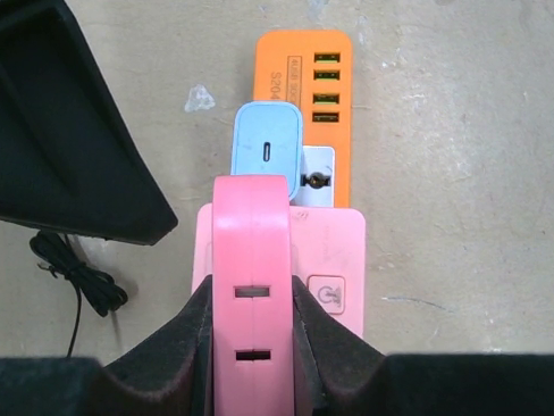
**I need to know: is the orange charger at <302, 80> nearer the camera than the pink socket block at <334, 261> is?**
Nope

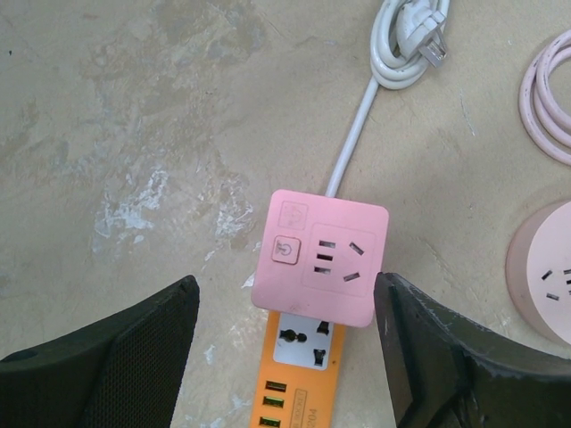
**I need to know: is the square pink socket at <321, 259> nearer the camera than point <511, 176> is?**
Yep

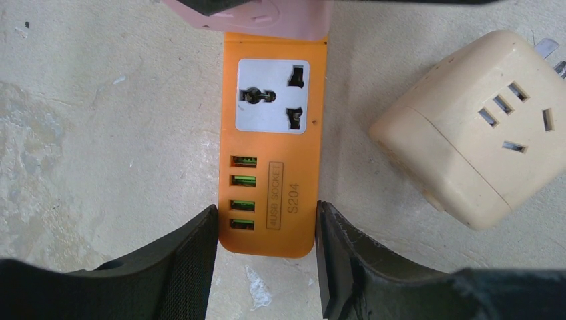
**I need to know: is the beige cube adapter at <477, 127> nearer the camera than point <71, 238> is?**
Yep

